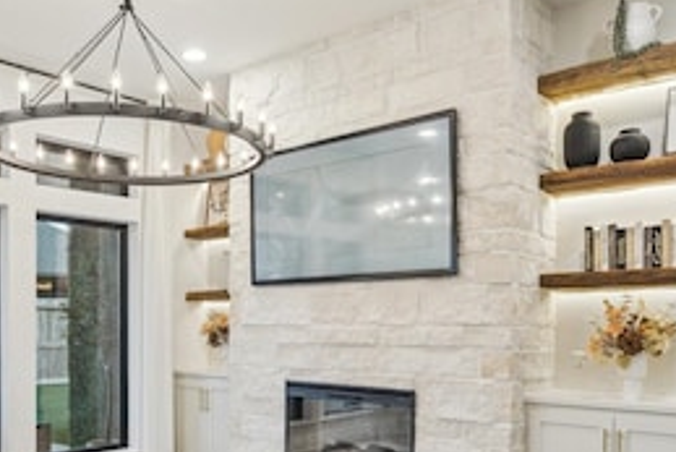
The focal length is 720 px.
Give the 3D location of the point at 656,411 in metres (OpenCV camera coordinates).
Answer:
(1.49, 0.91, 3.60)

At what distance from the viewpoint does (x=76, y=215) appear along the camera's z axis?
203 inches

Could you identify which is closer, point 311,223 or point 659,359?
point 659,359

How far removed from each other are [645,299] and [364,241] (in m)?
1.54

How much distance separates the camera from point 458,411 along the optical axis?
13.1 feet

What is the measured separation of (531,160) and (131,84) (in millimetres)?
3007

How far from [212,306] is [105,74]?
1972 mm

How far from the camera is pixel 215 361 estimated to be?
5775mm

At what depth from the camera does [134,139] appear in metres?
5.69

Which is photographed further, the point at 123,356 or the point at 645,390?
the point at 123,356

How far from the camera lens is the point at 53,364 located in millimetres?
4976

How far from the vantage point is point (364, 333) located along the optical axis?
4435mm

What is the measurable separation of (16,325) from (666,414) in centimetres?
387

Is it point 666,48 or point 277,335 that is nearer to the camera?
point 666,48

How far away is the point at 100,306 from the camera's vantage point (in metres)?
5.41

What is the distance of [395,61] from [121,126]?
7.42 feet

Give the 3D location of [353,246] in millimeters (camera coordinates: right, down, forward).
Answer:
(67, 154, 4543)

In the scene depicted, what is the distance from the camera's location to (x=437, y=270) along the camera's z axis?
13.7ft

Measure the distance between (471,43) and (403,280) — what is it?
132 centimetres

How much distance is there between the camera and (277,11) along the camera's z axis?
4471 millimetres

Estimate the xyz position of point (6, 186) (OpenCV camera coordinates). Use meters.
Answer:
(-2.25, -0.26, 4.71)
